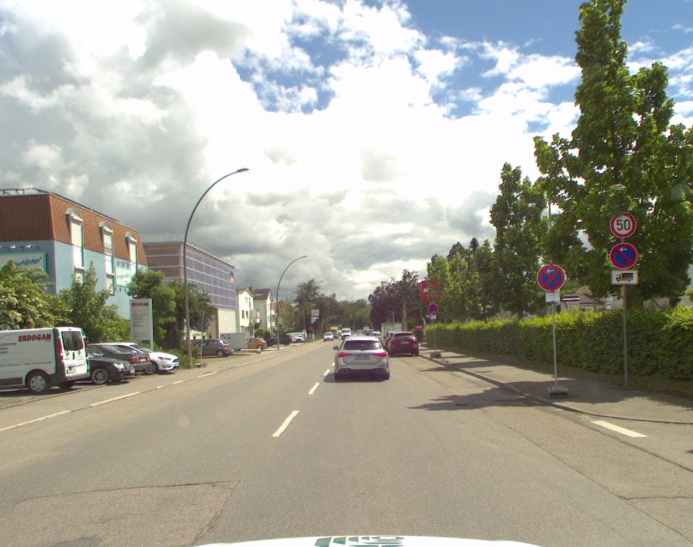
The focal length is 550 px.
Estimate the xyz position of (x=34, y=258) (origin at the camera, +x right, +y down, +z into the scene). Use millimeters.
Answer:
(-19064, -794, 34018)

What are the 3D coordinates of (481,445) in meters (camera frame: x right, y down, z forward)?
(1.81, 2.28, 7.13)

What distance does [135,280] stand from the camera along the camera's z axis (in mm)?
41249

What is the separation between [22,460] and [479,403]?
27.3 ft

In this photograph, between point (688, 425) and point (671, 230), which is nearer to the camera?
point (688, 425)

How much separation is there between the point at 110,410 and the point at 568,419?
1010 centimetres

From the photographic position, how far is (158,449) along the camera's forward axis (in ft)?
24.4

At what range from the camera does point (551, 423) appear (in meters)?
8.71

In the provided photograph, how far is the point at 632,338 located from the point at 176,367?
18.7 meters

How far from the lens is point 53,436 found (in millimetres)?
9145

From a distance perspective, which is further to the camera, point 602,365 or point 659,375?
point 602,365

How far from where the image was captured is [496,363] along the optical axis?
2267cm

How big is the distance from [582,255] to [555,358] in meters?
5.93

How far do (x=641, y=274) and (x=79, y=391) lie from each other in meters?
16.3

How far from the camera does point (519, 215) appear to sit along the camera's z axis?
2373 cm

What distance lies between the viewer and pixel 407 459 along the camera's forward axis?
6378mm

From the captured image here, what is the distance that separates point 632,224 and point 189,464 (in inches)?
434

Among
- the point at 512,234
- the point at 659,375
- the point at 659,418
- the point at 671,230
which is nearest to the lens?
the point at 659,418

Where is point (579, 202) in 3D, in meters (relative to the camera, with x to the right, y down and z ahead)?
(6.10, -1.79, 14.51)

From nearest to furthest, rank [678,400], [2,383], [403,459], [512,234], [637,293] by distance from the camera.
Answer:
[403,459] → [678,400] → [637,293] → [2,383] → [512,234]

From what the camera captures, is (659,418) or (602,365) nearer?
(659,418)

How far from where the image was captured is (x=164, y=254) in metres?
64.5

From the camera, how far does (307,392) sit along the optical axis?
14.5 m
